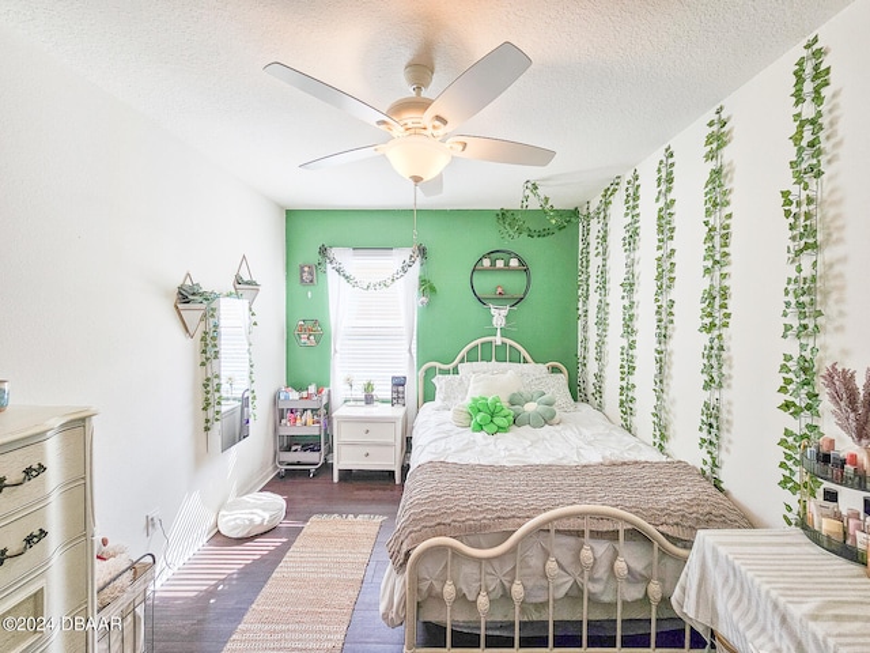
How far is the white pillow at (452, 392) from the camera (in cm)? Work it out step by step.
Edges: (431, 381), (468, 381)
True size ≈ 31.5 cm
Size in the image = 468 - 431 = 37 px
Focal length ≈ 450 px
Depth = focal length · true size / size in the image = 450 · 31.5 / 37 = 383.1 cm
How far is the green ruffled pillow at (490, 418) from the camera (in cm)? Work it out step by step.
Edges: (468, 415), (513, 415)
True size ≈ 31.7 cm
Size in the image = 513 - 468 = 45 px
Depth = focal length · true size / size in the image = 450 · 31.7 / 45 = 317.0 cm
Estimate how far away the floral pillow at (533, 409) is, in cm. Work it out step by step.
Edges: (509, 409), (556, 409)
True size ≈ 34.6 cm
Size in the image = 556 - 509 = 47 px
Depth = focal length · true size / size in the image = 450 · 34.6 / 47 = 331.3 cm
